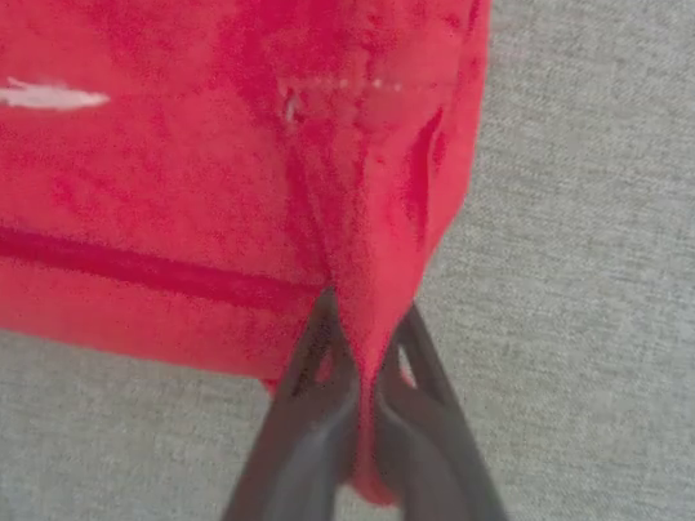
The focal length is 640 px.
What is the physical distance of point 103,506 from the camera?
0.489 ft

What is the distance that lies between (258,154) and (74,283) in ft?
0.155

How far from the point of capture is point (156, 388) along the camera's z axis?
0.144m

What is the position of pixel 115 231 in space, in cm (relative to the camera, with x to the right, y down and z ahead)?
(-4.9, -0.6, 13.4)

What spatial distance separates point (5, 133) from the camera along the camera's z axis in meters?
0.130

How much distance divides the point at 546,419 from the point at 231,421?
72 millimetres

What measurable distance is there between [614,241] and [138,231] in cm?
10.3

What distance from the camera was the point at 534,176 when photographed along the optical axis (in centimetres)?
13.9

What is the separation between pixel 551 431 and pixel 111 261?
10.5 cm

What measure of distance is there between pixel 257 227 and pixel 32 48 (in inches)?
2.31

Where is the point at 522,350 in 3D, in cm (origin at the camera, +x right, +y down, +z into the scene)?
(3.9, 2.0, 14.3)

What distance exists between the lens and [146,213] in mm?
133

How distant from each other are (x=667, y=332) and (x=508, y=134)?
57 mm

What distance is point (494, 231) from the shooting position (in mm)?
140

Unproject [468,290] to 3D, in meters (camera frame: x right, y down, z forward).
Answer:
(0.027, 0.007, 0.141)

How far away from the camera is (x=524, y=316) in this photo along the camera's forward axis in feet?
0.467

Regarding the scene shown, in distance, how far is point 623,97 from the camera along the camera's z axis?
137 mm

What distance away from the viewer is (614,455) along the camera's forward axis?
0.485 feet
